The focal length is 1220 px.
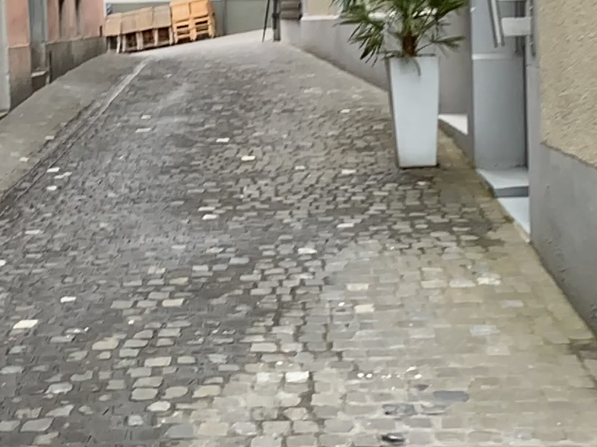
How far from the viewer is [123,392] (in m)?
4.11

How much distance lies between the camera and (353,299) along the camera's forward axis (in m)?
5.05

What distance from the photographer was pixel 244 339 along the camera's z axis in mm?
4582

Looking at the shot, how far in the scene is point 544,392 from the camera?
13.1 ft

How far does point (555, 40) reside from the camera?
4818 mm

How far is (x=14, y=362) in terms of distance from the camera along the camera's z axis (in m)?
4.45
